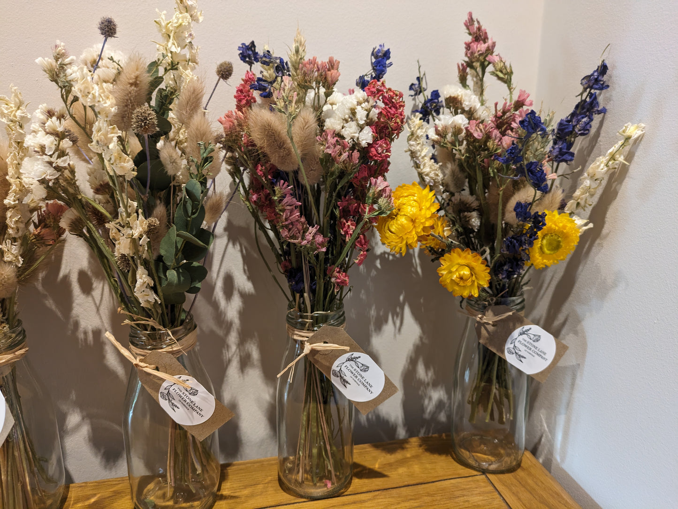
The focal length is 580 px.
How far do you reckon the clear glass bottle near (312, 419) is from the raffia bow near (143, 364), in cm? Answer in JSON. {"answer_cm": 16.9}
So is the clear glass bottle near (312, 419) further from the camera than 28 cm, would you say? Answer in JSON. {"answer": true}
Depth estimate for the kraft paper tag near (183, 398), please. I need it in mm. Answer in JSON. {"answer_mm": 514}
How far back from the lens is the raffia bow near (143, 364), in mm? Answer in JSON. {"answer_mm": 503}
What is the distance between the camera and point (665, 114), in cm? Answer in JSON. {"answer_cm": 50.4}
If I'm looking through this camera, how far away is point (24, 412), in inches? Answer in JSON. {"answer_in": 21.0}
